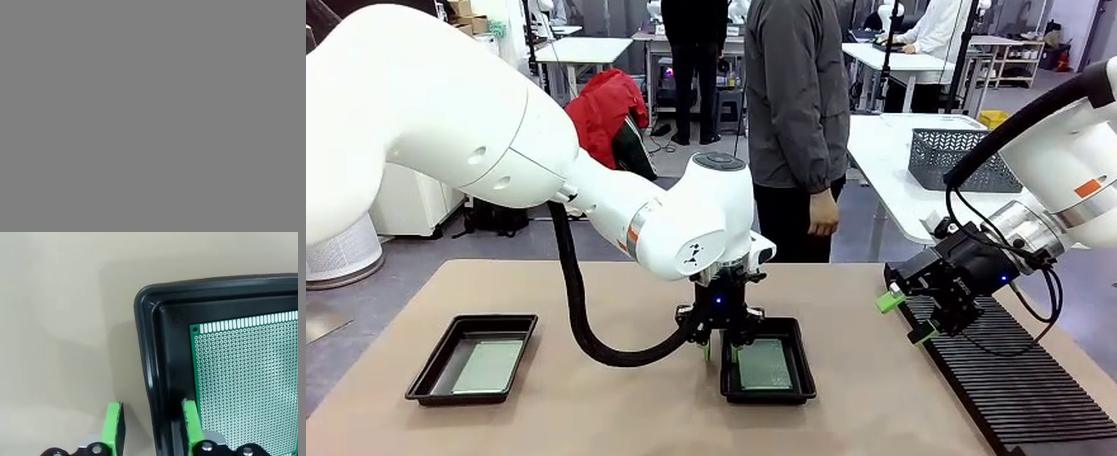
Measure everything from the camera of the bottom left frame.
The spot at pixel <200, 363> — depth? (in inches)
roughly 6.3 in
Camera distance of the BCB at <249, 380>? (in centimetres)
roughly 16.4 cm
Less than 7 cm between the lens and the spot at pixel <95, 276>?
nope
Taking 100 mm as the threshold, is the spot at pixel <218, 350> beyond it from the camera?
yep
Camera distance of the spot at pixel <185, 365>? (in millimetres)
roughly 160 mm
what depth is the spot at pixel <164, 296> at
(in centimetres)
roughly 12.4 cm
